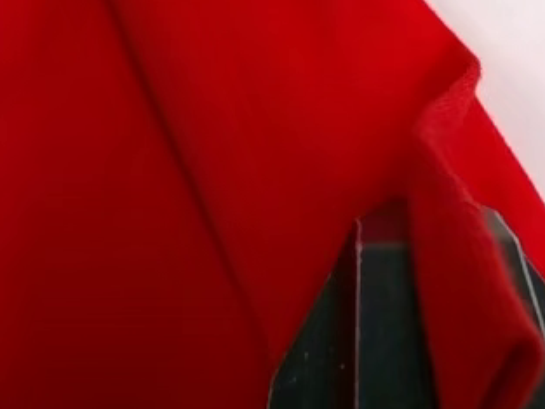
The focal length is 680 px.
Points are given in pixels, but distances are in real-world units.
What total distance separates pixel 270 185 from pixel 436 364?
0.043m

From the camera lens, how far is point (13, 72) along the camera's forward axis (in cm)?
11.3

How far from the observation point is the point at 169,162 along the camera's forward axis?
0.353 feet

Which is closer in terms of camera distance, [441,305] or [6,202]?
[441,305]

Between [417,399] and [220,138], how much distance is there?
55mm

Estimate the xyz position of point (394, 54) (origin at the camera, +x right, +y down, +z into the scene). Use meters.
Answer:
(0.019, -0.023, 0.102)

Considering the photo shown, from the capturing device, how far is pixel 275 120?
0.101 meters

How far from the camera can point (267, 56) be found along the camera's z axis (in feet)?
0.340

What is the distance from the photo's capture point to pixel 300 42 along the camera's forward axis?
0.104 metres

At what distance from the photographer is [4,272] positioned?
0.103 meters

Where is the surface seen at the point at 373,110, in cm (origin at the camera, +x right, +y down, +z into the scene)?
(1.5, -1.4, 9.8)

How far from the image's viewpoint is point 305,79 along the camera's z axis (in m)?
0.101

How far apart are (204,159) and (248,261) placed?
1.7cm

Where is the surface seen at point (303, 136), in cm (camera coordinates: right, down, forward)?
(0.5, -1.0, 9.9)

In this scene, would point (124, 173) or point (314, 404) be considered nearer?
point (314, 404)

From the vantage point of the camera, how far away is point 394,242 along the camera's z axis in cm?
7.4

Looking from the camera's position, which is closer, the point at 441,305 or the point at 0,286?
the point at 441,305

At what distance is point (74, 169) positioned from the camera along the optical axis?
0.356 feet

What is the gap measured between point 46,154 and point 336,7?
0.163 ft

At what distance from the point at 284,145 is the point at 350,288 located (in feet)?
0.114

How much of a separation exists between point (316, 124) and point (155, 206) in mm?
27
